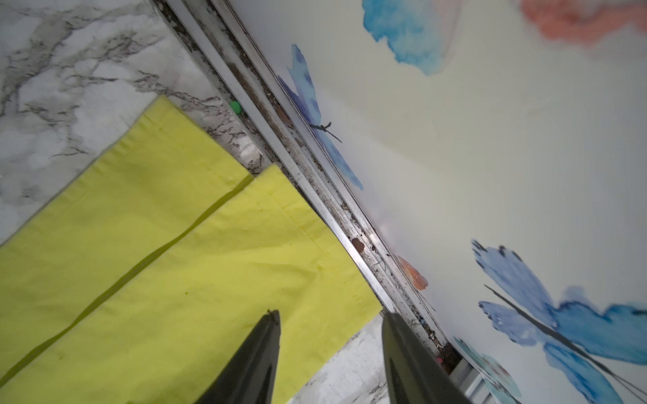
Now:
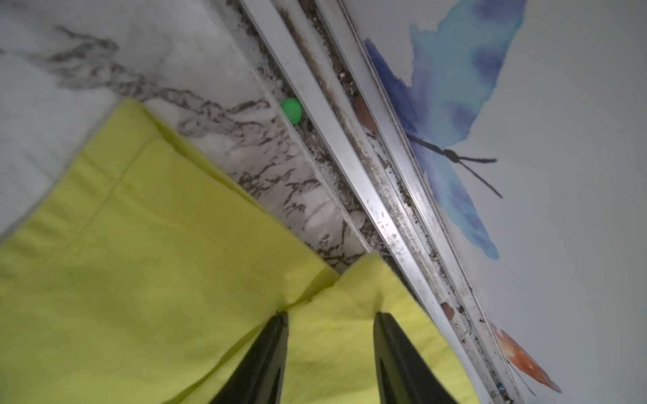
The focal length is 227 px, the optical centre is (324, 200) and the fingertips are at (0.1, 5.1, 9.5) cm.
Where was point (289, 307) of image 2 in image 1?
[232, 194]
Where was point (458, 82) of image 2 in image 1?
[306, 88]
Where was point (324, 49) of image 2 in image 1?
[257, 81]
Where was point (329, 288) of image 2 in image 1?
[250, 183]
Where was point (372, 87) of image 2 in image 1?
[286, 100]
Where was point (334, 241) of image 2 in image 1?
[255, 164]
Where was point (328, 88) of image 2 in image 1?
[259, 100]
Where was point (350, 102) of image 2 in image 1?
[274, 108]
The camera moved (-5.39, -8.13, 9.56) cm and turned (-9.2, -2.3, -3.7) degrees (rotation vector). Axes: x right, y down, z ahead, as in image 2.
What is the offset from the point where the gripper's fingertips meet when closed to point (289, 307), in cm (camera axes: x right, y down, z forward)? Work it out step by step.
Same point in image 1: (232, 194)
Lens distortion: small
Without the rotation = (232, 194) rotated by (9.2, 2.3, 3.7) degrees = (243, 152)
Shift in y = 152 - 307 = -155 px
Pixels from centre = 152 - 200 = -48 px
Depth = (focal length × move down - pixels from centre × move ahead) / shift = (227 × (-8.13) - (-48) × 9.56) / (-155) = (-1845.51 - (-458.88)) / (-155) = -1386.63 / (-155) = 8.9 cm
Right of the camera ≈ -1.4 cm
Down from the camera ≈ 3.9 cm
From the fingertips = (right, down, depth) - fingertips = (-1.4, 3.9, 8.9) - (0.1, 5.1, 9.5) = (-1.5, -1.2, -0.6) cm
Would the fingertips close on that exact spot? maybe
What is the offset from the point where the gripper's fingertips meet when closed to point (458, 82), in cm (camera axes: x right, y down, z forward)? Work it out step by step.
Same point in image 1: (306, 88)
Lens distortion: small
Without the rotation = (306, 88) rotated by (9.2, 2.3, 3.7) degrees = (323, 38)
Shift in x = 323 - 458 = -135 px
Pixels from centre = 323 - 324 = -1 px
Depth = (focal length × move right - pixels from centre × move ahead) / shift = (227 × (-5.39) - (-1) × 9.56) / (-135) = (-1223.53 - (-9.56)) / (-135) = -1213.97 / (-135) = 9.0 cm
Right of the camera ≈ 5.3 cm
Down from the camera ≈ -4.4 cm
From the fingertips = (right, down, depth) - fingertips = (5.3, -4.4, 9.0) - (0.1, 5.1, 9.5) = (5.2, -9.5, -0.5) cm
Would the fingertips close on that exact spot? no
